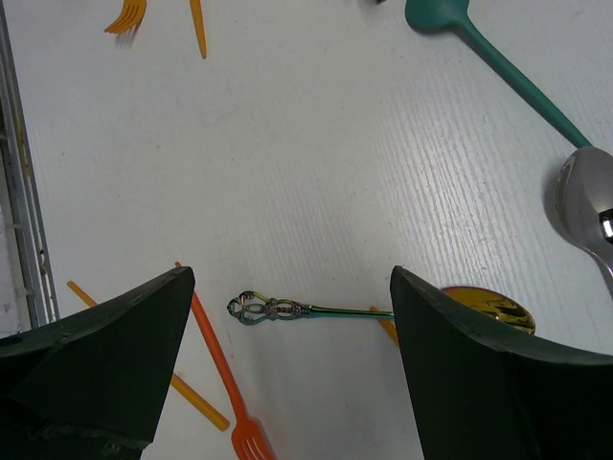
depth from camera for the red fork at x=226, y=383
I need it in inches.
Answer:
11.2 in
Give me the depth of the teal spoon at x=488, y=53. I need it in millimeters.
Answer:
254 mm
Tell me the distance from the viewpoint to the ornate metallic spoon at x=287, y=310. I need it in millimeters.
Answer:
278 mm
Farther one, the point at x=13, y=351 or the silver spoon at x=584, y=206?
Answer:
the silver spoon at x=584, y=206
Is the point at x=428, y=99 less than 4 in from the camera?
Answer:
no
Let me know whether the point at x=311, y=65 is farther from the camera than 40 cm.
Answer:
no
